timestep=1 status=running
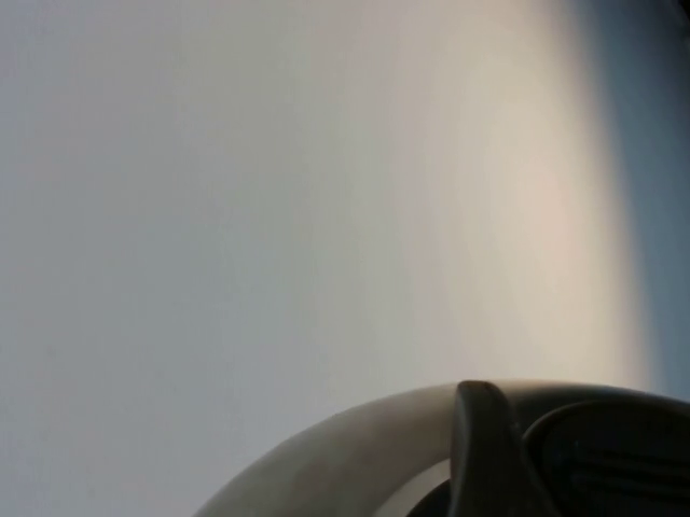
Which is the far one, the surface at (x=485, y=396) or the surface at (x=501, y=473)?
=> the surface at (x=485, y=396)
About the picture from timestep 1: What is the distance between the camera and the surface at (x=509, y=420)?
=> about 9.5 centimeters
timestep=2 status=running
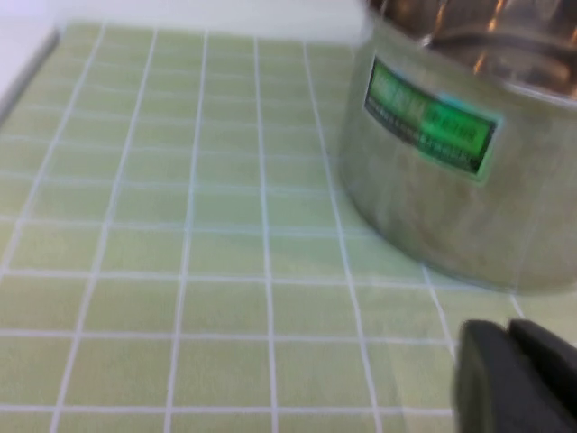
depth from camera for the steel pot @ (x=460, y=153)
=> about 28.6 centimeters
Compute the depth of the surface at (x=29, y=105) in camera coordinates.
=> about 43.8 centimeters
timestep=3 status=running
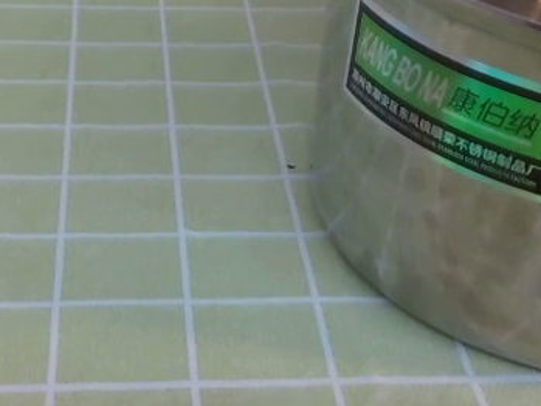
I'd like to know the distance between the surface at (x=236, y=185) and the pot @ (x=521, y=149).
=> about 15.9 centimeters
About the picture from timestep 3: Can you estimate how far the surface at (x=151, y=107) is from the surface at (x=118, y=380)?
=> about 18.5 centimeters
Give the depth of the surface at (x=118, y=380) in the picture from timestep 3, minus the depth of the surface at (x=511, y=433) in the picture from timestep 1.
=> 23.1 centimeters
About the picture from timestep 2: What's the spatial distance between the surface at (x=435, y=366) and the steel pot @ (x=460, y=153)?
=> about 11.3 centimeters
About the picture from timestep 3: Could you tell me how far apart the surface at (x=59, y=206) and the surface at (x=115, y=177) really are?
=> about 3.3 centimeters
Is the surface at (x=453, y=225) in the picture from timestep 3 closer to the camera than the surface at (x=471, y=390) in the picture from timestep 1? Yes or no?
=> no
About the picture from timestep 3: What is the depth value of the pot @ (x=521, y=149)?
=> about 29.3 centimeters
